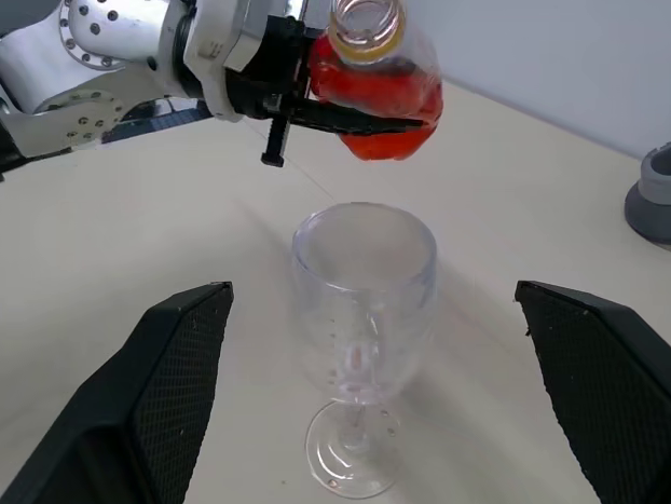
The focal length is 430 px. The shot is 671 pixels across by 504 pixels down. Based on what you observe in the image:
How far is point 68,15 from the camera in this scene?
9.18 inches

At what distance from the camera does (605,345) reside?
0.233ft

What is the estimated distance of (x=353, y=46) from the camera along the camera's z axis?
197 mm

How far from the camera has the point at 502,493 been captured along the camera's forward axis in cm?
26.2

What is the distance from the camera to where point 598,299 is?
8.1 centimetres

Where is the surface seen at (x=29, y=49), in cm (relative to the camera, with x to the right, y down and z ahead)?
(-17.1, -11.4, 23.6)

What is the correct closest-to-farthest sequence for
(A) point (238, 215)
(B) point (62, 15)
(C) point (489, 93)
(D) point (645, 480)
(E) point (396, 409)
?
(D) point (645, 480) → (B) point (62, 15) → (E) point (396, 409) → (A) point (238, 215) → (C) point (489, 93)

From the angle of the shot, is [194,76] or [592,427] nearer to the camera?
[592,427]

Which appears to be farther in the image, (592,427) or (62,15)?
(62,15)

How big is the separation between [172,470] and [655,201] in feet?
1.622

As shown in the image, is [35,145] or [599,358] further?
[35,145]

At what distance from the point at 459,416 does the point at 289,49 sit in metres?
0.261

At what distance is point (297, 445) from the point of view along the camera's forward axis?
0.935 ft

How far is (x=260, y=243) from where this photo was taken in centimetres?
44.9

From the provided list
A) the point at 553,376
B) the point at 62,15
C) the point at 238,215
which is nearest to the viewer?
the point at 553,376

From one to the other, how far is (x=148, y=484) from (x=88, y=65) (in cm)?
25.0

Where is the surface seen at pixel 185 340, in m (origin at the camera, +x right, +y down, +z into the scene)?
(-0.026, 0.015, 0.074)

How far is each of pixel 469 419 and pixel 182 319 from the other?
27.7 cm

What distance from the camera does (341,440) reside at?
28.8 cm

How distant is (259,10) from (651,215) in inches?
16.54

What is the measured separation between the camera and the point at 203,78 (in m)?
0.228

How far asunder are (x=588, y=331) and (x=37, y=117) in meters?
0.290

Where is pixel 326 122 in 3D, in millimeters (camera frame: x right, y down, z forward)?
(-5, -74, 244)
